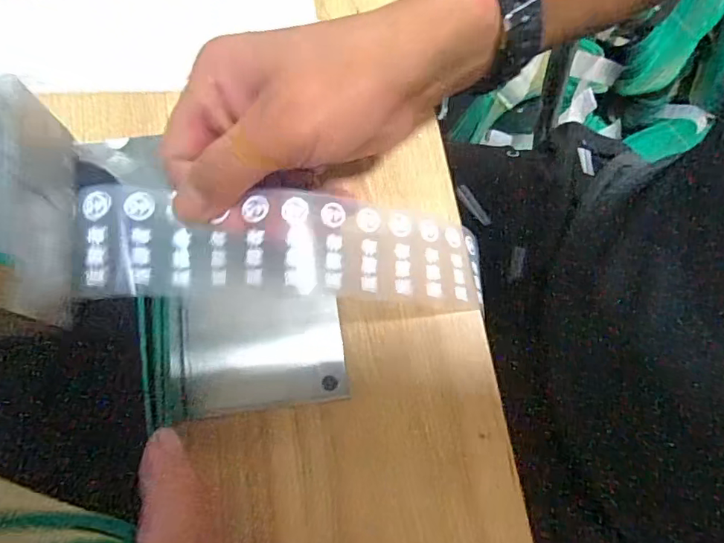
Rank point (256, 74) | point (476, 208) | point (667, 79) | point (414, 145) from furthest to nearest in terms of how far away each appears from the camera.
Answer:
point (667, 79) → point (476, 208) → point (414, 145) → point (256, 74)

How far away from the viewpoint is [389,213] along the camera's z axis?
9.11 inches

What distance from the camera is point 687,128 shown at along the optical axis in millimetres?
1036

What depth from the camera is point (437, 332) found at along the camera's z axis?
0.805 feet

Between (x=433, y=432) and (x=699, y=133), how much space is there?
3.524 feet

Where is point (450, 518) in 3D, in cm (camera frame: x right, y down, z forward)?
(3.7, 10.4, 21.9)

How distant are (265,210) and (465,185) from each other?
310 mm

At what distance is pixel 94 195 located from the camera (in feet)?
0.661

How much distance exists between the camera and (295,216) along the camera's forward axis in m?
0.214

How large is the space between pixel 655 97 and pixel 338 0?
3.233ft

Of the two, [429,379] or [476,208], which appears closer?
[429,379]

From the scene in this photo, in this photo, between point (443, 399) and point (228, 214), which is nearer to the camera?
point (228, 214)

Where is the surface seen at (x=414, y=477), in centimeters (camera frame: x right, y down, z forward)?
(2.3, 8.9, 22.3)

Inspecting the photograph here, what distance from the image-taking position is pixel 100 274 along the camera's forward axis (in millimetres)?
195

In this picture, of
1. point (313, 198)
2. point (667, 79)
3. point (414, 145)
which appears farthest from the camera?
point (667, 79)

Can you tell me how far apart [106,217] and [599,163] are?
45.3 centimetres

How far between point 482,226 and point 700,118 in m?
0.838

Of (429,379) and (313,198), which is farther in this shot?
(429,379)

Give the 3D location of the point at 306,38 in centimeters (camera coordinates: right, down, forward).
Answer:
(-2.1, -9.0, 19.9)

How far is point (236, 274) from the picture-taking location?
209 mm

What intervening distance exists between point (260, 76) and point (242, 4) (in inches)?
5.11

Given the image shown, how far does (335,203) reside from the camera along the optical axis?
0.220 metres

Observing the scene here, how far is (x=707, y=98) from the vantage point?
1.016 meters
